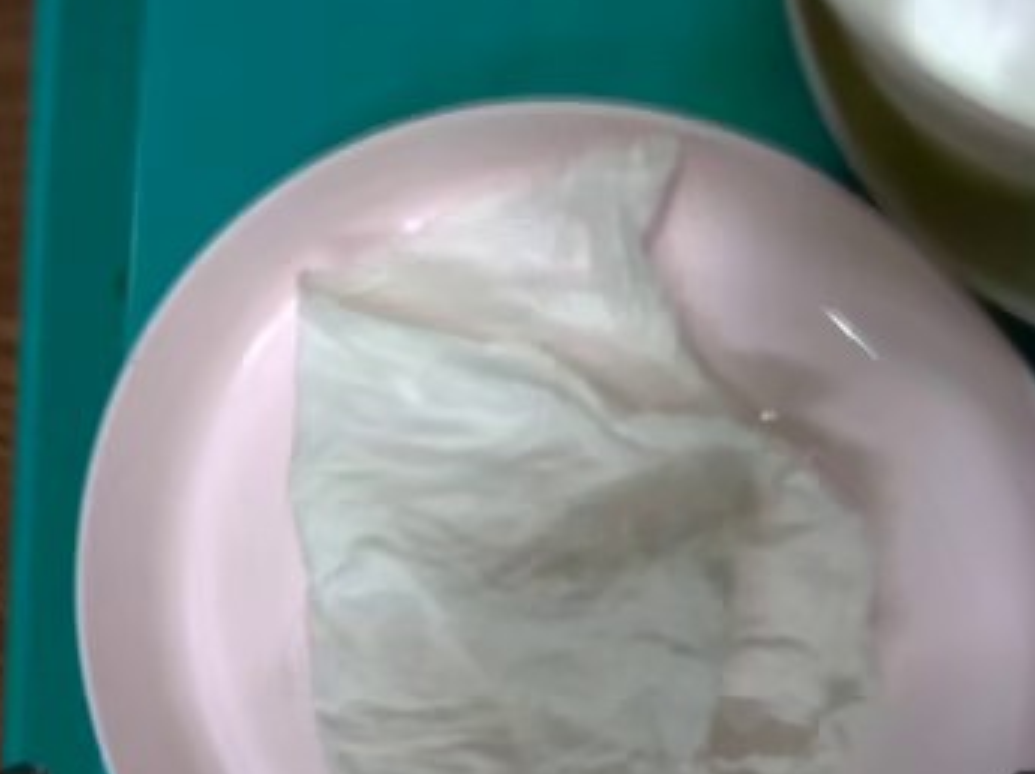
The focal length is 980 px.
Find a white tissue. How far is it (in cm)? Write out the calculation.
Position in the image: (586, 559)
Endpoints: (312, 602), (864, 545)
Span in the image = sqrt((864 - 312)**2 + (602 - 545)**2) = 555 px
Real span ~ 9.7 cm
Depth = focal length * real span / span in the image = 980 * 9.7 / 555 = 17.1 cm
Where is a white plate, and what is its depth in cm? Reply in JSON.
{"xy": [913, 397], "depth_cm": 15.0}
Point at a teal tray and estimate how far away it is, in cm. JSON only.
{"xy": [241, 46], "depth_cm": 20.0}
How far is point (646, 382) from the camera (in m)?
0.17
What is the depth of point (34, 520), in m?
0.21
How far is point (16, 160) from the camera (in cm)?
22.5
